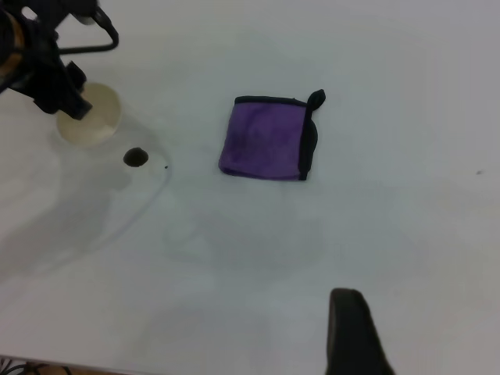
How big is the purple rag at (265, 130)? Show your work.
Physical size ≈ 11.4 cm
Edge pixels: (229, 123), (316, 140)
Apparent size = sqrt((316 - 229)^2 + (140 - 123)^2) = 89 px
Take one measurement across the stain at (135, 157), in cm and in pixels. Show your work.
Physical size ≈ 3.1 cm
Edge pixels: (123, 157), (148, 157)
Apparent size = 148 - 123 = 25 px
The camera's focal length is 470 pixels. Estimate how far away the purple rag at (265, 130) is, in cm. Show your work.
Distance = focal length * physical size / apparent size = 470 * 11.4 / 89 = 60.2 cm
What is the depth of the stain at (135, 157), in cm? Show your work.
Distance = focal length * physical size / apparent size = 470 * 3.1 / 25 = 58.3 cm
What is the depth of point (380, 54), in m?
0.67
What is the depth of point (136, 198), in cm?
57.1
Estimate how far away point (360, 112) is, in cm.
61.5
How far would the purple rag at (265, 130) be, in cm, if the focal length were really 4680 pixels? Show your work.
Distance = focal length * physical size / apparent size = 4680 * 11.4 / 89 = 599.5 cm
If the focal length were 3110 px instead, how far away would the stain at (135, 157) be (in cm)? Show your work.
Distance = focal length * physical size / apparent size = 3110 * 3.1 / 25 = 385.6 cm
